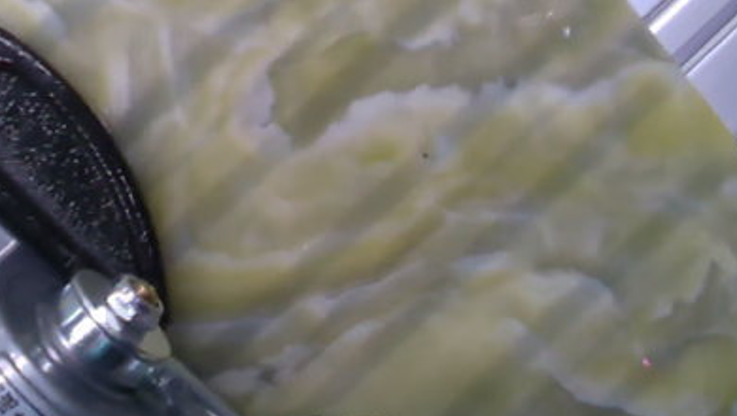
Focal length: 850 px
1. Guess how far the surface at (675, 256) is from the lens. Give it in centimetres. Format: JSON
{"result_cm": 32.9}
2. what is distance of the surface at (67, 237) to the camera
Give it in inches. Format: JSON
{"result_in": 10.7}
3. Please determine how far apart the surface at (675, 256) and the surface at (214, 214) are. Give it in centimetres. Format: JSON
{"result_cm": 17.4}
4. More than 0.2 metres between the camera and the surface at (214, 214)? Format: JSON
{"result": true}
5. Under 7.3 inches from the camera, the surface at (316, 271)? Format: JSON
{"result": false}
